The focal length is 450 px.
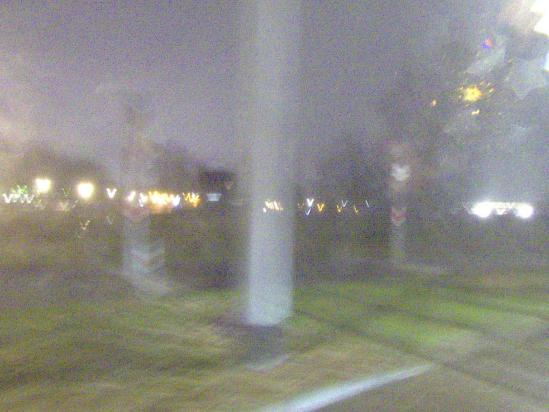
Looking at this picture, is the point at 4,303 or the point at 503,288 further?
the point at 503,288

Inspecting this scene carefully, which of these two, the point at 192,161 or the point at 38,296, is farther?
the point at 192,161

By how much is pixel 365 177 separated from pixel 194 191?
1925cm

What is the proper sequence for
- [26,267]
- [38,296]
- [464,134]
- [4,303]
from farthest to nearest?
[464,134]
[26,267]
[38,296]
[4,303]

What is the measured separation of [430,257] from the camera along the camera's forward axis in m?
14.9

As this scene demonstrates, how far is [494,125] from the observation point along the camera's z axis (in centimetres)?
2066

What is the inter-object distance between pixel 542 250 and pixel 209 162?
123 ft

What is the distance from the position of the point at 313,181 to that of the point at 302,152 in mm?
4694

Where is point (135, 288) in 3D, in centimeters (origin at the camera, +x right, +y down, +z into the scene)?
(-248, 142, 807)

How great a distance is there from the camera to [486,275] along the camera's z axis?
35.9ft

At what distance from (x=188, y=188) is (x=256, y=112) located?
51205mm

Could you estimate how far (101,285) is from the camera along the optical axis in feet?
27.4

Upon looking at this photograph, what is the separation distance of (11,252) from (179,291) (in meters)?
7.11

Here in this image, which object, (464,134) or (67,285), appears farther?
(464,134)

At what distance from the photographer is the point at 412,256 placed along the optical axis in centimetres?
1558

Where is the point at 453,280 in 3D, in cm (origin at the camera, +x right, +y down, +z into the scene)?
(412, 165, 1017)

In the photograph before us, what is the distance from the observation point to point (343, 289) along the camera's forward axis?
8.84m

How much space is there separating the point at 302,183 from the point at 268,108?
1805 inches

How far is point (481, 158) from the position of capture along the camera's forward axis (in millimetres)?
18911

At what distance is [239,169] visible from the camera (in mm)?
52303

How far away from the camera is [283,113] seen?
167 inches

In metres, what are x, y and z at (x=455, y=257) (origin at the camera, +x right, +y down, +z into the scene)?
(6.16, 1.67, 15.02)

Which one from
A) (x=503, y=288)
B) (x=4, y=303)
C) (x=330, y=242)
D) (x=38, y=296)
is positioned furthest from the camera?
(x=330, y=242)
